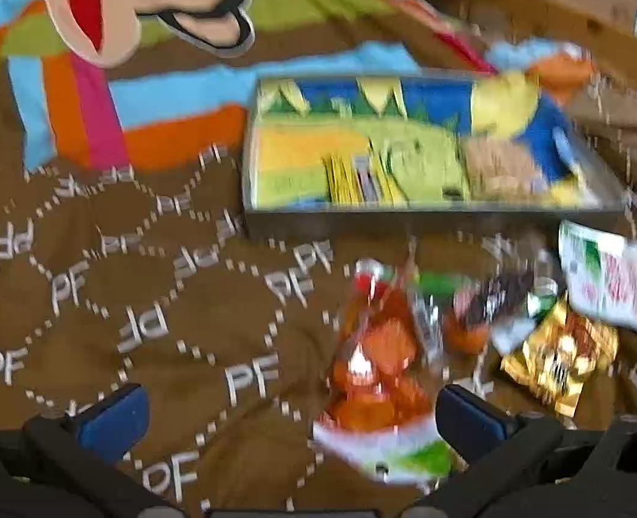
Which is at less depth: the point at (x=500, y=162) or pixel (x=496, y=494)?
Pixel (x=496, y=494).
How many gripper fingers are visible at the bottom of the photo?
There are two gripper fingers visible.
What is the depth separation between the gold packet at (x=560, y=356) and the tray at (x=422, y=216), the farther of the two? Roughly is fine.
8 cm.
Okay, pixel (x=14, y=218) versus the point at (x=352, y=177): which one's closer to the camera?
Pixel (x=14, y=218).
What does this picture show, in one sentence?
A two-fingered gripper reaches over a brown patterned cloth holding several small packets and a colorful tray with items in it.
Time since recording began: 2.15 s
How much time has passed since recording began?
2.15 seconds
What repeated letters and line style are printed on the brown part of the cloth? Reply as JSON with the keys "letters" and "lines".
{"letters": "PH", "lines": "dotted white"}
